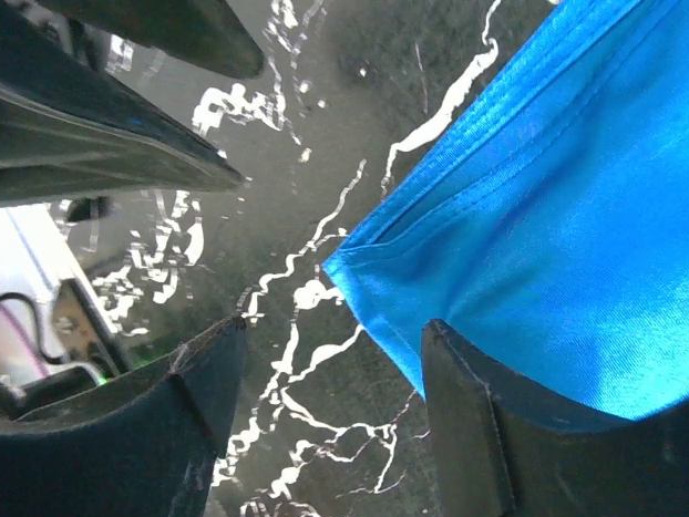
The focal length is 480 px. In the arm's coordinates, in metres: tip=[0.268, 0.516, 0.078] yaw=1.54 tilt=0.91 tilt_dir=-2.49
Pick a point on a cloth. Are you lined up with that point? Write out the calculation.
Cloth: at (597, 229)
Spot straight below the gripper: (395, 302)
Gap right in the image ≈ 0.064 m
Gap up in the image ≈ 0.031 m
Image right, in the arm's axes = (cos(yaw), sin(yaw)) = (cos(1.54), sin(1.54)) = (0.031, 1.000)
Image up, in the arm's axes = (-sin(yaw), cos(yaw)) = (-1.000, 0.031)
Move = gap right × image right + gap up × image up = 0.064 × (0.031, 1.000) + 0.031 × (-1.000, 0.031) = (-0.029, 0.065) m
Target = tip + move = (0.268, 0.516) + (-0.029, 0.065) = (0.239, 0.581) m
Distance to move = √((-0.029)² + 0.065²) = 0.071 m
Lined up (within 0.02 m)? 0.071 ≥ 0.02, so no
